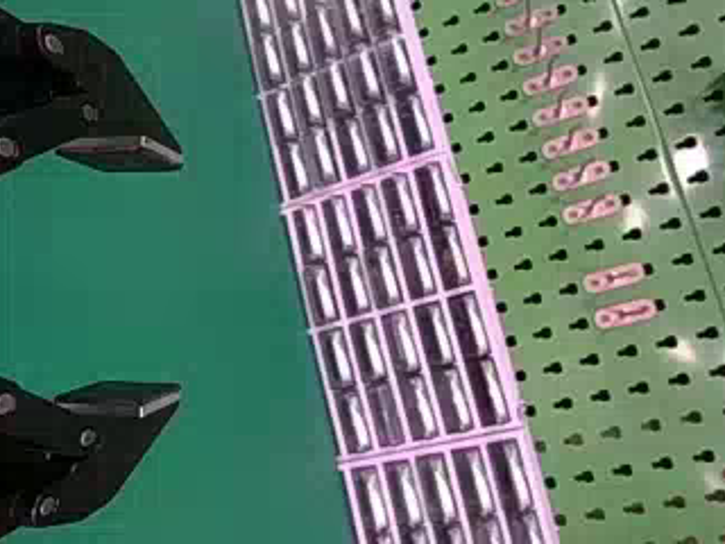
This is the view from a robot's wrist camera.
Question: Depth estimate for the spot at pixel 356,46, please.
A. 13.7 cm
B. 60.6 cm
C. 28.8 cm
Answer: B

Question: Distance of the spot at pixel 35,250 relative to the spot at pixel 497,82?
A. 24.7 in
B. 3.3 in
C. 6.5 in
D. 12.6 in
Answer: A

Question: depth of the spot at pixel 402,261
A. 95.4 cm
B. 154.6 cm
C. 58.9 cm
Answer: C

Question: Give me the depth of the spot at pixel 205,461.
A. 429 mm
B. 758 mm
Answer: A

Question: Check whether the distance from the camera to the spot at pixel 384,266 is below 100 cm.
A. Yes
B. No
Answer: A

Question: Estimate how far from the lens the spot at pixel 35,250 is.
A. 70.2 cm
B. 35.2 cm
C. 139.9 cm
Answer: B

